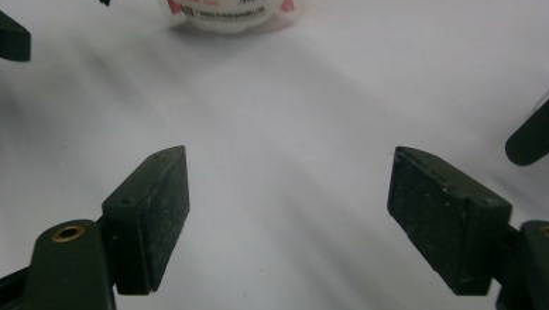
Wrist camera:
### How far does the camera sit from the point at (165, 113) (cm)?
around 22.5 cm

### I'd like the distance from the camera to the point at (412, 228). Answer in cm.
around 8.9 cm

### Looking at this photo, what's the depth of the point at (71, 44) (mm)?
around 289 mm

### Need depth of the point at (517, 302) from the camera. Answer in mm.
around 64 mm

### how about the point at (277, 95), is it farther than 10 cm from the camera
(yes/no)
yes

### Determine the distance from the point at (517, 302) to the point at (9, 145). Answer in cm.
around 30.7 cm

